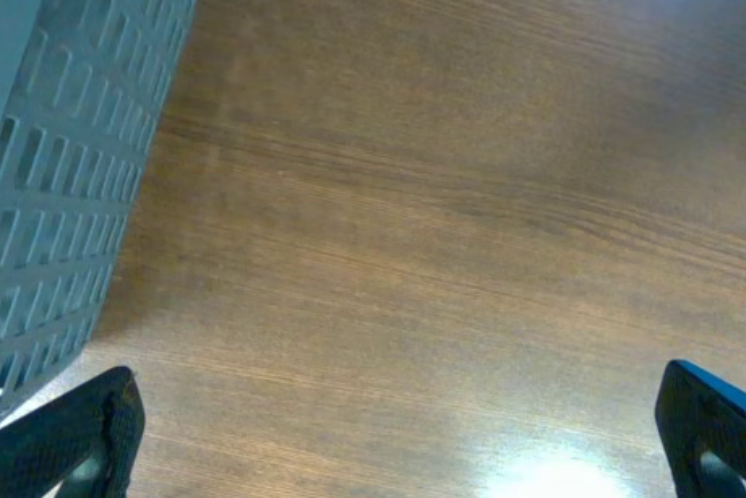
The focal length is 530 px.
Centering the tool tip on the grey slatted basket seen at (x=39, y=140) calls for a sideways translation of 16.4 cm to the left.
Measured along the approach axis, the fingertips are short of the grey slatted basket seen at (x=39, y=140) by 15.3 cm.
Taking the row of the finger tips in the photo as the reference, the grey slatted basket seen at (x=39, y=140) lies above it.
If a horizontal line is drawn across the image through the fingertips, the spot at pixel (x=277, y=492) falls below it.
